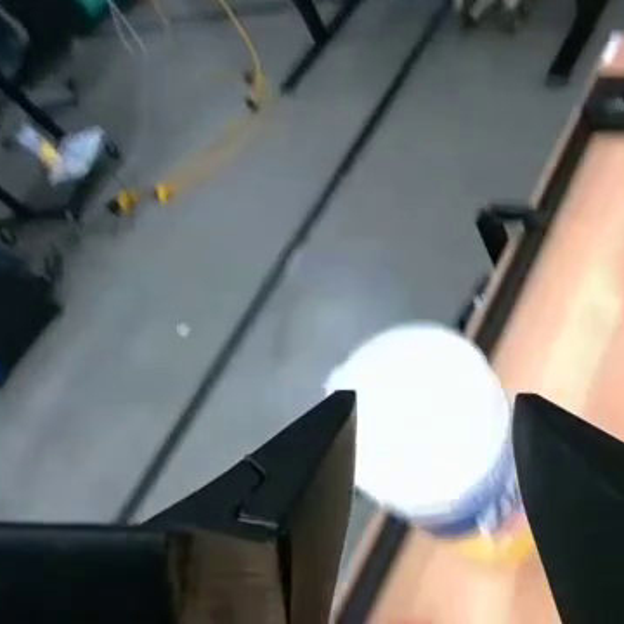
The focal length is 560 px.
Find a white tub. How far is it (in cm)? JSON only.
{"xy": [418, 425], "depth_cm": 31.0}
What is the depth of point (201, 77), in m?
3.35
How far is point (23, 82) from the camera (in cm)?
401.5
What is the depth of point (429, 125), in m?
2.23
